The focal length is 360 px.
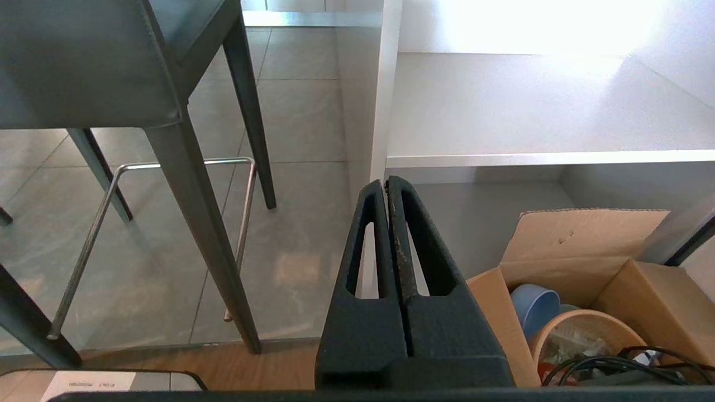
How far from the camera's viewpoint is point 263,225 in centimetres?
96.4

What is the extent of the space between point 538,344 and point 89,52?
0.653m

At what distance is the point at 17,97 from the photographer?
33.5cm

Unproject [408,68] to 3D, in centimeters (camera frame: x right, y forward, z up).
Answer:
(8.4, 62.4, 23.5)

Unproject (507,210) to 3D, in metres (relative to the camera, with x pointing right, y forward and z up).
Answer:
(0.351, 0.851, -0.017)

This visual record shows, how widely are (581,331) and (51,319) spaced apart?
1041 mm

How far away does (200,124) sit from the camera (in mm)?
1311

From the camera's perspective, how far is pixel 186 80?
39.7 cm

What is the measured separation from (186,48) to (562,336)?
694 millimetres

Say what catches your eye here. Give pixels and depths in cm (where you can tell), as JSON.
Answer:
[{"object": "cardboard box", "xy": [581, 245], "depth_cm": 59.1}, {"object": "shelf", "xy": [530, 159]}]

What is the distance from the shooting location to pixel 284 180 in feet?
3.603

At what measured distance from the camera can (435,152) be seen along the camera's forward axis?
0.446 m

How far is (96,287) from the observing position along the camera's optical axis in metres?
0.810

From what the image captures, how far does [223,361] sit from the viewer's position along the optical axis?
70.6 cm

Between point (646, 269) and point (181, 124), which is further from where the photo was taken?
point (646, 269)

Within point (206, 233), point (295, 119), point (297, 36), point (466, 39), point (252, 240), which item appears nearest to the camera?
point (206, 233)

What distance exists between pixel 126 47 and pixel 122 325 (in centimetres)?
65.5

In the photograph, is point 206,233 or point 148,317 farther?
point 148,317
